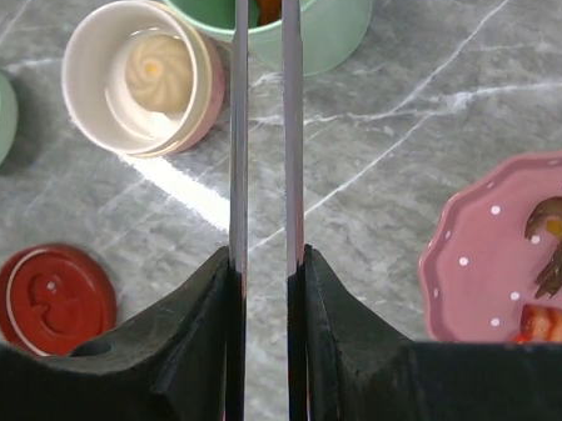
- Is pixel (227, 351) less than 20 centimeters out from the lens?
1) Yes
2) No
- 1) Yes
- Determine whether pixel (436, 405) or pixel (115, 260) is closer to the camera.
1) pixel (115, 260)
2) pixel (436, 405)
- 2) pixel (436, 405)
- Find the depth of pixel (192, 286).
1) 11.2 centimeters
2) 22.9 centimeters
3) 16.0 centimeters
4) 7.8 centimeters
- 1) 11.2 centimeters
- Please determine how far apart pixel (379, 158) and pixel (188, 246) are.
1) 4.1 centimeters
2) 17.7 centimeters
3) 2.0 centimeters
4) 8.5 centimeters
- 2) 17.7 centimeters
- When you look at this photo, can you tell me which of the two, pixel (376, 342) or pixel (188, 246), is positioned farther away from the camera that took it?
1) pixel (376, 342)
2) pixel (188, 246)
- 2) pixel (188, 246)
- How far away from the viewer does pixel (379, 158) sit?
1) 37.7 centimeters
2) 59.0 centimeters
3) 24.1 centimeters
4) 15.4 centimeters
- 1) 37.7 centimeters
